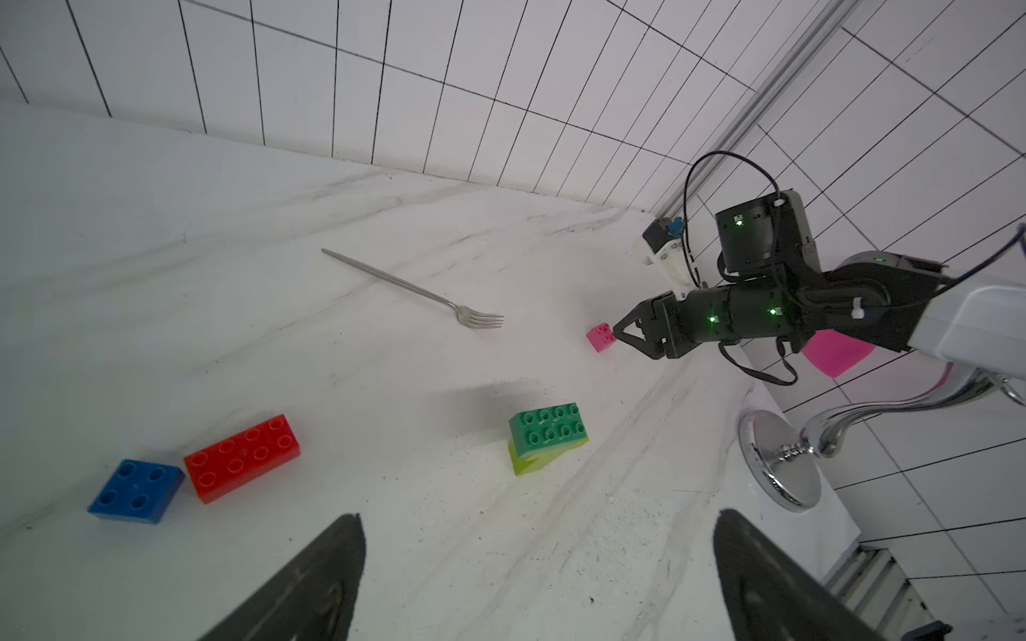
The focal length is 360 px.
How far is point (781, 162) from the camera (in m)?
0.706
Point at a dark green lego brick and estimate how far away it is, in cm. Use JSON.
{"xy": [546, 428], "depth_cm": 31.4}
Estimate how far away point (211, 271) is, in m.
0.342
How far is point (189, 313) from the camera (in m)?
0.316
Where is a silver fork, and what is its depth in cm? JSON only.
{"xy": [482, 321], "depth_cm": 45.8}
